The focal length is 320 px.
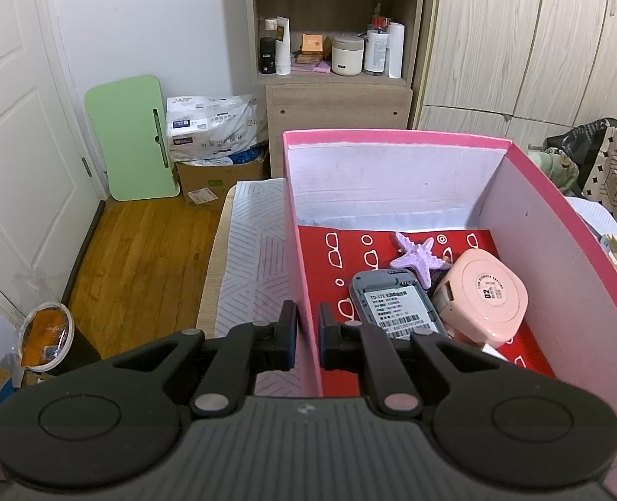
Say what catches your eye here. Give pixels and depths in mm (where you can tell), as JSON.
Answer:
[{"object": "pink box", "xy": [397, 137], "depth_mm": 232}, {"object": "wardrobe doors", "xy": [540, 39], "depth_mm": 671}, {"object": "white door", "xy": [3, 138]}]

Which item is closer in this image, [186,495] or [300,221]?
[186,495]

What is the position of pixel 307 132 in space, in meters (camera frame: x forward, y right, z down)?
(0.219, 0.000, -0.084)

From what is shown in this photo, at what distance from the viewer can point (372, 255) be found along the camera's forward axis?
0.263 m

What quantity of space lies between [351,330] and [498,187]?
25.1cm

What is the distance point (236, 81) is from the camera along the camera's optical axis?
112.0 centimetres

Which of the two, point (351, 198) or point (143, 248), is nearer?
point (351, 198)

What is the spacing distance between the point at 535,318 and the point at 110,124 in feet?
4.874

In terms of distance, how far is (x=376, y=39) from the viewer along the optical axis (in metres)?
0.810

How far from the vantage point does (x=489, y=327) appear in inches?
7.90

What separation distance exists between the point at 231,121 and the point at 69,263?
86.4 centimetres

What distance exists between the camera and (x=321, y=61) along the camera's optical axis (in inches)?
35.71

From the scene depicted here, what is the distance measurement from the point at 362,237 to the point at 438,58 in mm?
801

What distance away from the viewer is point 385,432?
0.052 meters

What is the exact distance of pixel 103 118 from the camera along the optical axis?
109.0 cm

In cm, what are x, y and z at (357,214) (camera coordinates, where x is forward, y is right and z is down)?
(27.9, 4.3, -3.2)

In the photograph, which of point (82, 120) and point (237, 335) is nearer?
point (237, 335)

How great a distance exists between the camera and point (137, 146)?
3.924 ft
